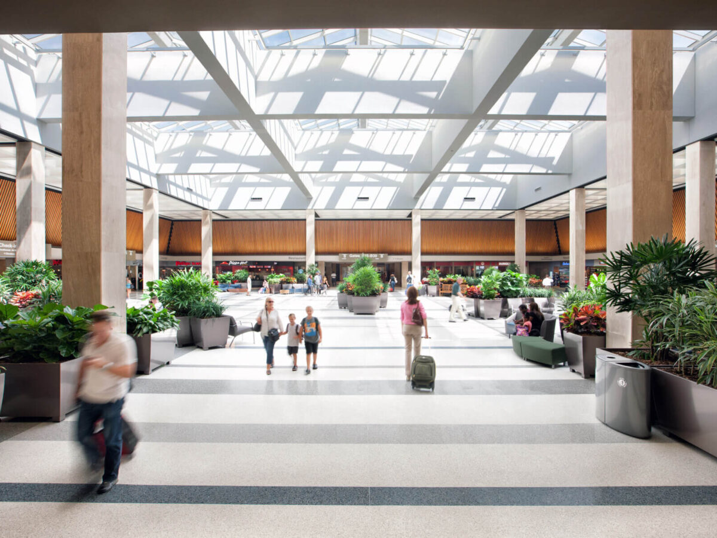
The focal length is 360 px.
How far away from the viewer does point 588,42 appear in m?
10.2

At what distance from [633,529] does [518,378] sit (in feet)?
11.6

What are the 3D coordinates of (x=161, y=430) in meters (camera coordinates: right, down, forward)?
(-2.17, 1.78, 3.96)

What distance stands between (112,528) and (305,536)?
1.35 meters

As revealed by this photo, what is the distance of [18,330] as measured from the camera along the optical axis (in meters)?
4.44

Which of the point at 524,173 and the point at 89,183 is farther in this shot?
the point at 524,173

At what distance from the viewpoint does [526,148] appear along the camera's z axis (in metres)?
18.7

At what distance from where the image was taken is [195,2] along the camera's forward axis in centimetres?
315

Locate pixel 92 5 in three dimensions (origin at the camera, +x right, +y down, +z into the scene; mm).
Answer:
(-2321, -2305, 3143)

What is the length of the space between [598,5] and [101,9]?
4.43 metres

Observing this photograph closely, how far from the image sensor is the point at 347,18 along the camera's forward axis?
11.3ft

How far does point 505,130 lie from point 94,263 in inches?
650

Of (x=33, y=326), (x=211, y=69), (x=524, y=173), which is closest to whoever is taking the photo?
(x=33, y=326)

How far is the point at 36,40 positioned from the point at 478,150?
1757cm

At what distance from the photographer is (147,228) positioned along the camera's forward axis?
1962 cm

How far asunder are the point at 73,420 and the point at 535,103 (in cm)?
1267

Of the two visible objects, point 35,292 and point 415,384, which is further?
point 35,292

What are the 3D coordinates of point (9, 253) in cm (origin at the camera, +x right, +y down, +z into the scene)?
(-1833, -83, 1888)

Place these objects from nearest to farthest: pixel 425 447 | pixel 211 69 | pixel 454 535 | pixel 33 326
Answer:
pixel 454 535
pixel 425 447
pixel 33 326
pixel 211 69

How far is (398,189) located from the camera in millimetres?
25953

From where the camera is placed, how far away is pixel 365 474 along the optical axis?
3113 mm

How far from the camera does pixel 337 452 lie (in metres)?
3.49

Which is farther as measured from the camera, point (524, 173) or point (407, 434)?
point (524, 173)
